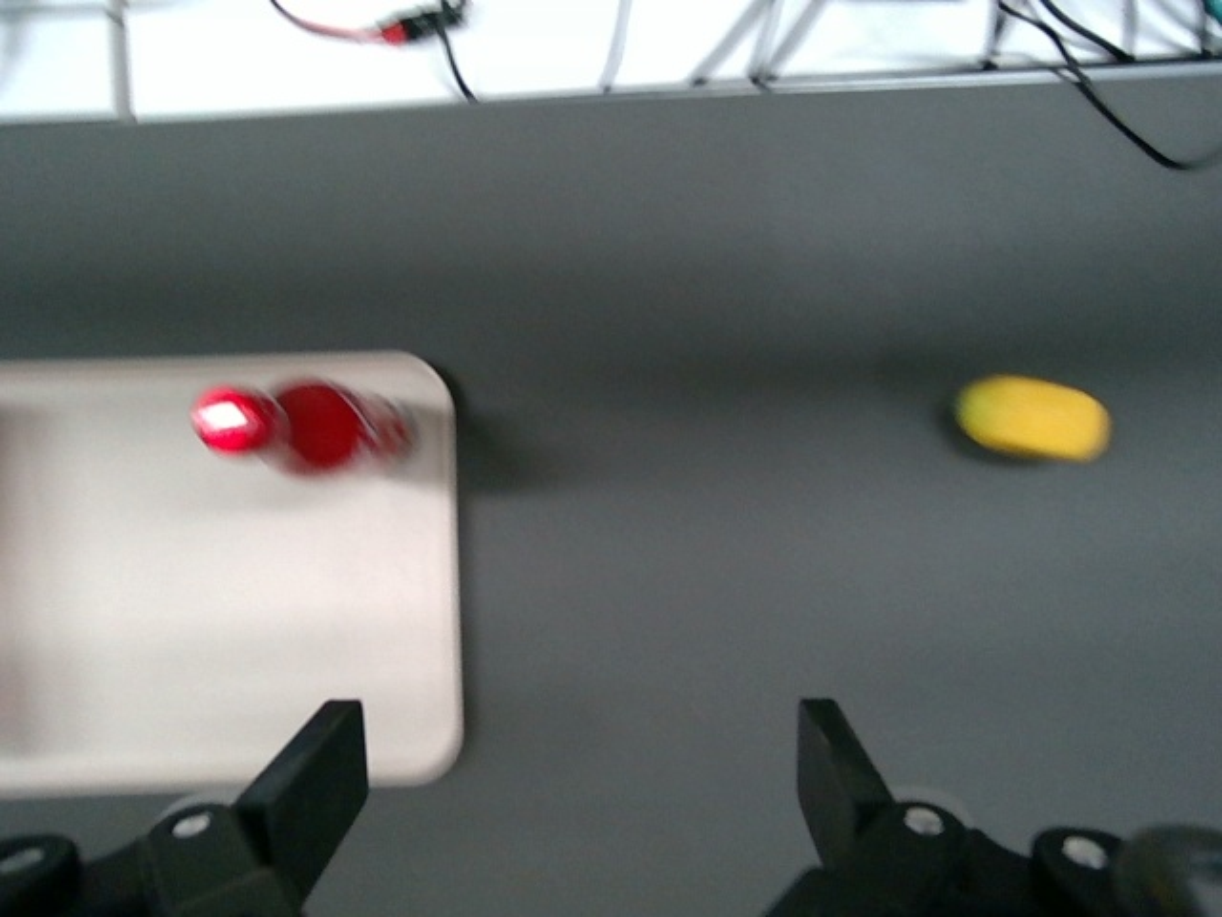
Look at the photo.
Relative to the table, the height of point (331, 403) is 0.122 m.
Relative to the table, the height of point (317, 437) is 0.132 m.
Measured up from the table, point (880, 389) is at 0.000 m.
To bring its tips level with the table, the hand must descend 0.320 m.
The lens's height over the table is 0.476 m.
